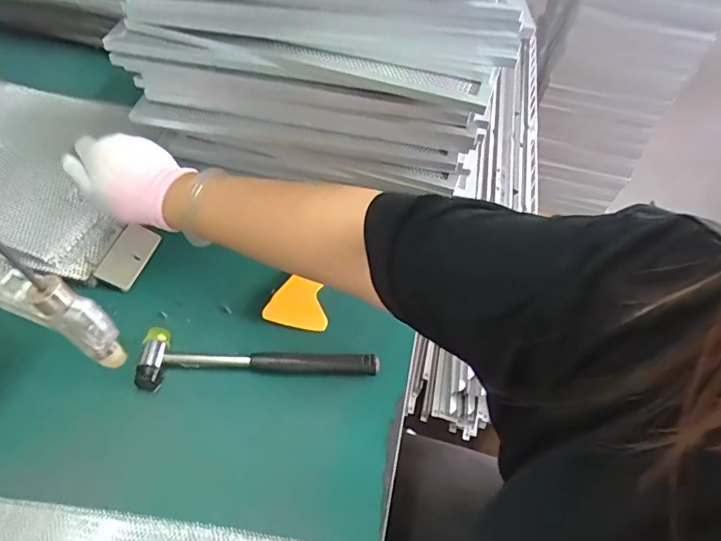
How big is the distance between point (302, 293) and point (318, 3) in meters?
0.299

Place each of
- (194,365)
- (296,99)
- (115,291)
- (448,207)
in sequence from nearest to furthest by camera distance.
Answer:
(448,207) < (296,99) < (194,365) < (115,291)

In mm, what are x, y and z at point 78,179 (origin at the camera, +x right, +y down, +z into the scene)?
(-276, -89, 511)

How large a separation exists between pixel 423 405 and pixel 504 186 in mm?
467

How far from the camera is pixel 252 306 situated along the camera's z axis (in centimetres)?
60.1

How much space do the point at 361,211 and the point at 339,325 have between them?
216mm

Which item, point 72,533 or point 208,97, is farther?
point 208,97

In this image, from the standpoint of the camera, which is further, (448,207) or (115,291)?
(115,291)

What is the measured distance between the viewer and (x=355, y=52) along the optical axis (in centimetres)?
44.1

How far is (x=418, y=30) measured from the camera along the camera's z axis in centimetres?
42.6

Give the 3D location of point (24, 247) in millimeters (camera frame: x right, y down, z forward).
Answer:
(-366, -25, 569)

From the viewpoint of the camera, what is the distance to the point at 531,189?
1.052 metres

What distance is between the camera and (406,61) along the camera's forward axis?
1.453ft

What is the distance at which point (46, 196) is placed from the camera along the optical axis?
23.75 inches

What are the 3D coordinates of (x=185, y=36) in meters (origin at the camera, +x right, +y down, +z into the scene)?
(-0.151, -0.202, 0.450)

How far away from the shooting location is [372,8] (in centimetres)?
40.7

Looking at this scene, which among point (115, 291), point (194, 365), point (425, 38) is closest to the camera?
point (425, 38)

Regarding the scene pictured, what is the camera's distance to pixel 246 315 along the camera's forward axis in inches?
23.24

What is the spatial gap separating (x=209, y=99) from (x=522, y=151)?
2.499ft

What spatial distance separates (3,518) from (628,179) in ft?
5.381

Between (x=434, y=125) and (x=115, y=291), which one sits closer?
(x=434, y=125)

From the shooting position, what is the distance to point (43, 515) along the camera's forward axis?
0.444 metres

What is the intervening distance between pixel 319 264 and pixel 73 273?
1.051 feet
